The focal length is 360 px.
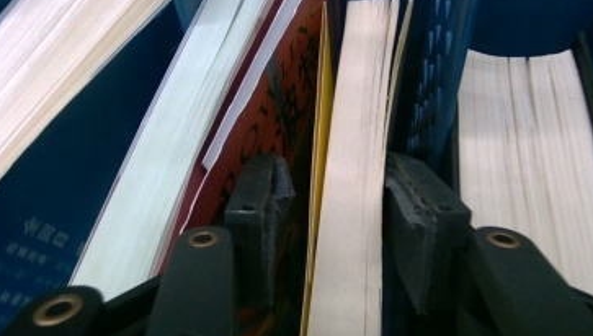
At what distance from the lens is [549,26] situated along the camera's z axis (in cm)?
17.5

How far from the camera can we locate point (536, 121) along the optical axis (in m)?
0.114

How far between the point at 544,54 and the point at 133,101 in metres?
0.207

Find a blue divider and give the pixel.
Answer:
[445,61]

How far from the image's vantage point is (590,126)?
10.8 centimetres

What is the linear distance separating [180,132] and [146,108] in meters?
0.057

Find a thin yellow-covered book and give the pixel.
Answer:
[358,126]

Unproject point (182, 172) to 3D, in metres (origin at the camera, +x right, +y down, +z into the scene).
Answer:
(-0.026, 0.001, 0.081)

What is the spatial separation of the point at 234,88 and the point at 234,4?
0.035 m

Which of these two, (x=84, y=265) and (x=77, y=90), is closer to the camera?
(x=84, y=265)

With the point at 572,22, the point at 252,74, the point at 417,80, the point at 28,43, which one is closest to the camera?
the point at 252,74

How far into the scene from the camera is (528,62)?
0.127 metres

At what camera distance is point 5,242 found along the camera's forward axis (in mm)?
97

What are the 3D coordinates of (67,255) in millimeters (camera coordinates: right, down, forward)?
(-76, 29, 119)

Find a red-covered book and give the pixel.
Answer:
(281,77)

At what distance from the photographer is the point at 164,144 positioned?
85 mm

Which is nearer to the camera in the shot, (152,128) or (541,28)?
(152,128)

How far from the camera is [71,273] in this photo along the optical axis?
4.76 inches

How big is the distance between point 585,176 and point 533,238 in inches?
1.03

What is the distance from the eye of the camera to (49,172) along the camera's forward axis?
10.3 centimetres

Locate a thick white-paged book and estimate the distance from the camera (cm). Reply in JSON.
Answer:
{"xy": [526, 141], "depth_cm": 11.0}
